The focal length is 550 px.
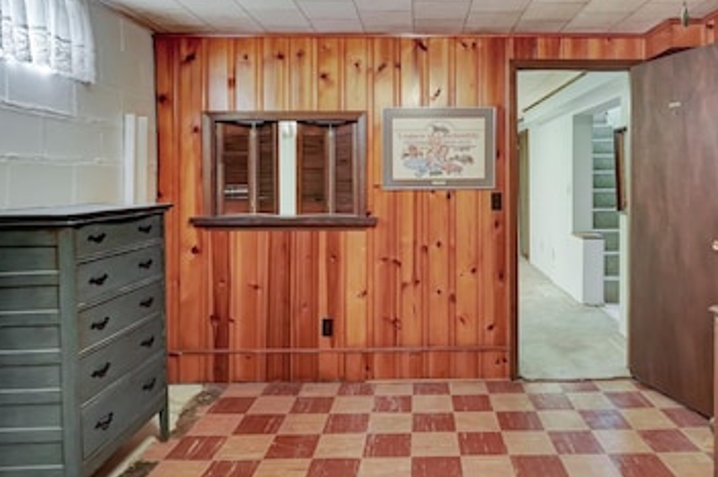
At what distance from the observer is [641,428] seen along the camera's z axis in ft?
9.47

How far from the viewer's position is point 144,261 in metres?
2.82

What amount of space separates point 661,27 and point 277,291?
120 inches

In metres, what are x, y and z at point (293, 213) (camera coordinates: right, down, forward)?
(-0.42, -0.19, 3.81)

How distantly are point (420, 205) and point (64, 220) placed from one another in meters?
2.14

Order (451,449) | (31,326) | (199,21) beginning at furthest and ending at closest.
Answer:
(199,21) → (451,449) → (31,326)

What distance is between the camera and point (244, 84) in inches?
146

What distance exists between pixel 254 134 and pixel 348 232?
0.93m

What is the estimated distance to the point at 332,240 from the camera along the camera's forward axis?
3.76 metres

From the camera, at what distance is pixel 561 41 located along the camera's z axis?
3.42 meters

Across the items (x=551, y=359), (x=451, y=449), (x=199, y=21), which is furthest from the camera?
(x=551, y=359)

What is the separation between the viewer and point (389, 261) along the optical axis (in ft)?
12.3

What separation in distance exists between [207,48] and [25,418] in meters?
2.41

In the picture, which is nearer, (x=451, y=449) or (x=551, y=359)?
(x=451, y=449)

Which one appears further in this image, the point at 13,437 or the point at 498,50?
the point at 498,50

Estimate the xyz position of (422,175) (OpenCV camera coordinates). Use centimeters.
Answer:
(45, -44, 365)

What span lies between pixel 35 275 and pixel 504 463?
7.01 ft

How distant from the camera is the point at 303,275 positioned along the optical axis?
3.80 meters

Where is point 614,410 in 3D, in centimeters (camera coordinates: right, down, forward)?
(149, 98, 313)

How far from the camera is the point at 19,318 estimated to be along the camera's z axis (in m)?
2.26

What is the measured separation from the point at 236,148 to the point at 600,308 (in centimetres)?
406

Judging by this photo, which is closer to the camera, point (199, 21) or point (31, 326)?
point (31, 326)

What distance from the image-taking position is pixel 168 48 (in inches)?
147
